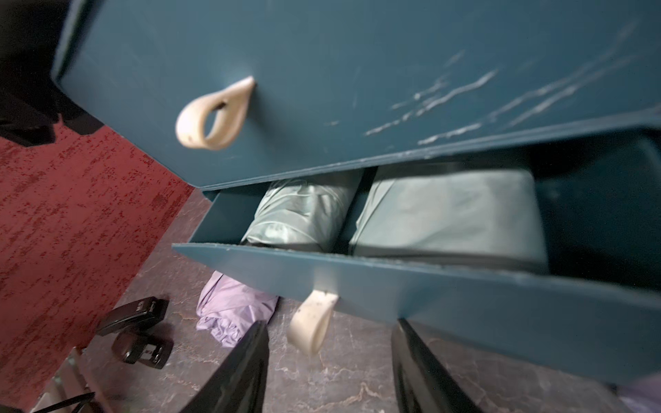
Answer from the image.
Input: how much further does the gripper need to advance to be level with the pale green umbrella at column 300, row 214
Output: 4.8 cm
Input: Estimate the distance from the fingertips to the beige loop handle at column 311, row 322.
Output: 0.8 cm
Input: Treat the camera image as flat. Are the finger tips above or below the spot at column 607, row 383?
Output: Above
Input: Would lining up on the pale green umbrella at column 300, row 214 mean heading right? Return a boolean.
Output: False
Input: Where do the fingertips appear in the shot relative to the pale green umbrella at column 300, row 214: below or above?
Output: Below
